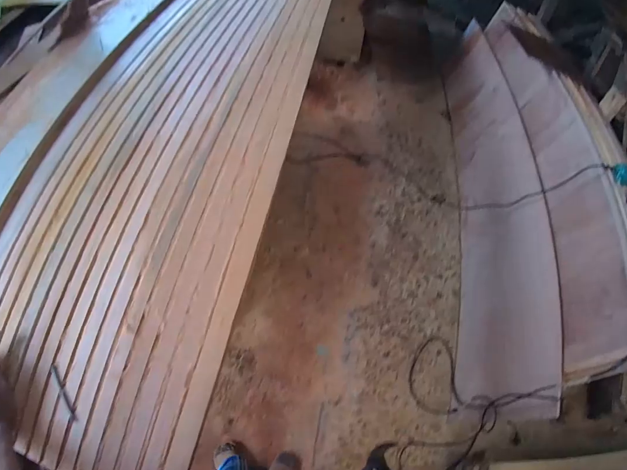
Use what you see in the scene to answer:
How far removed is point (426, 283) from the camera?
1481 mm

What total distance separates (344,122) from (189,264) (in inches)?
63.92

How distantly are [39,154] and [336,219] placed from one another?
125.2 centimetres

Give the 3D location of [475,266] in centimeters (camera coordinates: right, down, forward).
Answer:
(72.2, 12.0, 146.5)

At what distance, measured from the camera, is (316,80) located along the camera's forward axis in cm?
218.3

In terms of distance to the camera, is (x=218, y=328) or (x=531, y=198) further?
(x=531, y=198)

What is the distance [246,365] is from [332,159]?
3.657 ft

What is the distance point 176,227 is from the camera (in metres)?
0.567

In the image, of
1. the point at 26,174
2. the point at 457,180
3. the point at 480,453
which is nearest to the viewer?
the point at 26,174

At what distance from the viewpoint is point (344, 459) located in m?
1.100

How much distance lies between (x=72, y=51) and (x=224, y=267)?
0.814 m

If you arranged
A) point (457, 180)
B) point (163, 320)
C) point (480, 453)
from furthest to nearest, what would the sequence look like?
point (457, 180)
point (480, 453)
point (163, 320)

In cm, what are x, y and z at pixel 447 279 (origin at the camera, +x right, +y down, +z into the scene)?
(60.2, 18.1, 150.9)

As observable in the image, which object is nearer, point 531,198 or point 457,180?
point 531,198

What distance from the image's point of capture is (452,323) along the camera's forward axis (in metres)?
1.414

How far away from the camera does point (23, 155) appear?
0.565 meters

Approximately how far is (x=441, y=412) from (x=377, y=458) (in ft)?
2.052

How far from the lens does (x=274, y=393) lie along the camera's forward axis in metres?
1.279

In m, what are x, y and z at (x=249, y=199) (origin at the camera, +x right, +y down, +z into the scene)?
(-0.111, -0.062, 0.618)

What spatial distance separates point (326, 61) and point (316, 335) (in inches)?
70.12

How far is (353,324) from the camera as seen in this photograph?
4.485ft

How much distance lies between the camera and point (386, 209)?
1.646 meters

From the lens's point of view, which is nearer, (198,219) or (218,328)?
(218,328)
